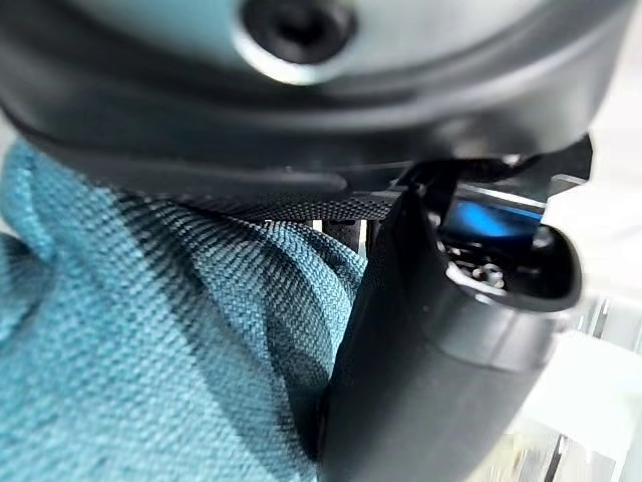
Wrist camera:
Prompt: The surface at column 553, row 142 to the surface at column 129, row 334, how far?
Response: 0.099m

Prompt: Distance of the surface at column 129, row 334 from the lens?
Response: 0.068m

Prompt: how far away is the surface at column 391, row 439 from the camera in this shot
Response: 0.082m

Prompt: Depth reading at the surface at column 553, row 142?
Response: 0.061m

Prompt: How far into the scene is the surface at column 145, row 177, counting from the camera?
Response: 0.064m

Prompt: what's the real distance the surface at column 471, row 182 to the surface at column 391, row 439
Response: 0.069m

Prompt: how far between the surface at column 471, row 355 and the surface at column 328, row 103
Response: 0.060m

